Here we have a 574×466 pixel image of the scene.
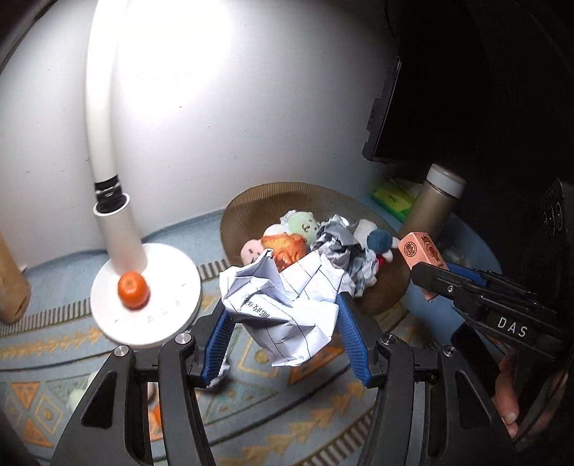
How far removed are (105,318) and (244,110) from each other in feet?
1.063

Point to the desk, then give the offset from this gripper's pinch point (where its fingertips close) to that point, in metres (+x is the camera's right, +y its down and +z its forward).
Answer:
(250,412), offset (-0.033, 0.136, 0.037)

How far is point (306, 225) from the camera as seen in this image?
11.27 inches

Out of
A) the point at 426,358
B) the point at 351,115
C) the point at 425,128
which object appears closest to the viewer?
the point at 426,358

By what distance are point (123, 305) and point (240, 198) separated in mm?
221

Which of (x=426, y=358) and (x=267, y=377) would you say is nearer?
(x=426, y=358)

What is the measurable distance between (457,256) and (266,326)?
0.554m

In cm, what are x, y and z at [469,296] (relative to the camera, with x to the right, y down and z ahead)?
(11.4, 3.5, 9.7)

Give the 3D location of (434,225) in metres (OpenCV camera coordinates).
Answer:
(0.244, -0.022, 0.299)

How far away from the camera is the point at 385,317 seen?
0.285 meters

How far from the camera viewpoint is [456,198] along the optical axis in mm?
262

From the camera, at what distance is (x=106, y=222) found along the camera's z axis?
174 mm

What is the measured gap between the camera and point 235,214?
306 mm

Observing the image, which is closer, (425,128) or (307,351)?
(307,351)

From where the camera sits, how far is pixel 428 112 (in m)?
0.285

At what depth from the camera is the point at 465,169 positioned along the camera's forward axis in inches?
15.93

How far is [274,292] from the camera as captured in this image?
0.108 metres

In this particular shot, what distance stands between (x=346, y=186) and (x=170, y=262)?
413 mm
